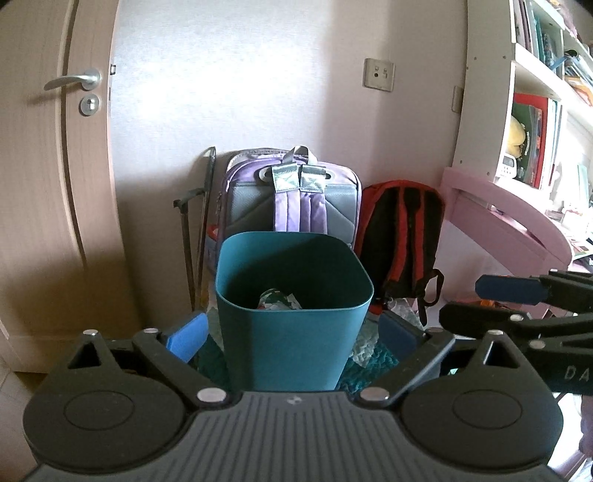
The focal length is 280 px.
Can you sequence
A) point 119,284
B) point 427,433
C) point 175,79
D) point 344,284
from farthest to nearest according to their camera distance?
1. point 119,284
2. point 175,79
3. point 344,284
4. point 427,433

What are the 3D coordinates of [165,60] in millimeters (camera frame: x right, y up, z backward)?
(-323, 465, -524)

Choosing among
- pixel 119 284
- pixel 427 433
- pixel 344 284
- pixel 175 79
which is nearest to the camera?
pixel 427 433

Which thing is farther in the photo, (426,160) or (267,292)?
(426,160)

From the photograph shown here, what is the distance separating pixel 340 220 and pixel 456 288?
28.72 inches

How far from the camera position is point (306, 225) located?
21.77 inches

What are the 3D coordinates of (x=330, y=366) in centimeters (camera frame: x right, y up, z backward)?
(5.6, -18.4, -39.1)

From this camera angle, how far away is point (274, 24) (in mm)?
518

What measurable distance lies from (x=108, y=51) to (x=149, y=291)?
73.4cm

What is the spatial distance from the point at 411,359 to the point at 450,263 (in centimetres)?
101.4

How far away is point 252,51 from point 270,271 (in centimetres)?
52.8

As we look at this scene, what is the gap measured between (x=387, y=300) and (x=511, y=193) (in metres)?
0.452

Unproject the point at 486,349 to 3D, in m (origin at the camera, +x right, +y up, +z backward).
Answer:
(0.065, -0.035, -0.071)

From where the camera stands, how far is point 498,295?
0.152 metres

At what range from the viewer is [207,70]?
0.558m

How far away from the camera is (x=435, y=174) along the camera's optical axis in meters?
0.742

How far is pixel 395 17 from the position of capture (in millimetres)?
522

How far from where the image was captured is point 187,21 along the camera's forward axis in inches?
18.87

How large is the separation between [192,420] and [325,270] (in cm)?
48.6

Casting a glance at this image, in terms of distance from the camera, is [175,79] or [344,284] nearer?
[344,284]

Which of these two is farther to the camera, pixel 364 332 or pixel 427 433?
pixel 364 332

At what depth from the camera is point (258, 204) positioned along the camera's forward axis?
0.529 metres

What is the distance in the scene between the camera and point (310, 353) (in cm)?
36.0
